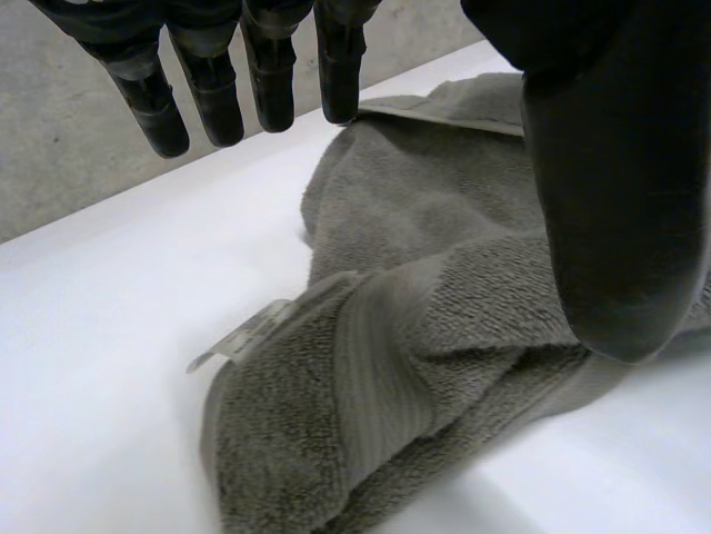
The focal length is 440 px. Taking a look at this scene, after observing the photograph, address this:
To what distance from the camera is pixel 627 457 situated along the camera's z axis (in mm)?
170

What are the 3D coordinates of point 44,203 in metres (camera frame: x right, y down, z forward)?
(-0.454, -0.099, 0.629)

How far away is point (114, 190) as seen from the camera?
0.673m

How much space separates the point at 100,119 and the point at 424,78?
0.544 m

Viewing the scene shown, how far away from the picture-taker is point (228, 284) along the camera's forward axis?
1.132 feet

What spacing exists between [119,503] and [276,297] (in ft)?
0.497

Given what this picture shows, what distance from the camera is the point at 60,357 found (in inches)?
12.56

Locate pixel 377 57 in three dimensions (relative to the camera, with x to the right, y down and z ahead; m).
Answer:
(0.040, -0.411, 0.837)

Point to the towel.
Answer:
(444, 334)

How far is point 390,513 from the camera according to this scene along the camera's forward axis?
0.561 feet

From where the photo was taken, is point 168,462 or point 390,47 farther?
point 390,47

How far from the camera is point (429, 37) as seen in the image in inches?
34.88

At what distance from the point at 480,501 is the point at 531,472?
24 millimetres

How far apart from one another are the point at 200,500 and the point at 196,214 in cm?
36.7

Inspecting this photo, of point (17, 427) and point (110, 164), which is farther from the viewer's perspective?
point (110, 164)

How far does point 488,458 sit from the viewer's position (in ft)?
0.594

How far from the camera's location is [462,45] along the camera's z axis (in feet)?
3.077

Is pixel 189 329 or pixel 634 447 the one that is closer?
pixel 634 447
